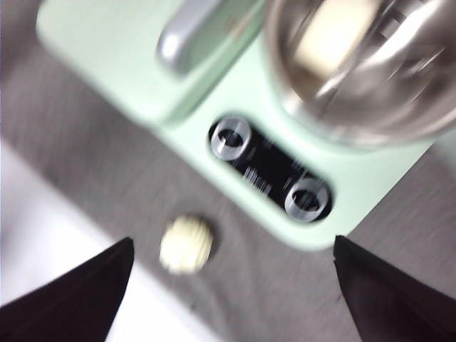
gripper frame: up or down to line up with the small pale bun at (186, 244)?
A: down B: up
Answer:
A
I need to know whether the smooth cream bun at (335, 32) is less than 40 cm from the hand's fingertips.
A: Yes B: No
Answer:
A
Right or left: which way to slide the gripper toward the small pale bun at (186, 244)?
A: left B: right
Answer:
A
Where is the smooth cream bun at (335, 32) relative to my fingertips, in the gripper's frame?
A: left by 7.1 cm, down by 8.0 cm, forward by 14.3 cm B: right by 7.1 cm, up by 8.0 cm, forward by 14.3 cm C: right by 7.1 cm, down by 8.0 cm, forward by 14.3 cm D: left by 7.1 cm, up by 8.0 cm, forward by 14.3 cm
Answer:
B
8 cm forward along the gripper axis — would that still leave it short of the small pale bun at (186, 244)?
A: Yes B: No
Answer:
A
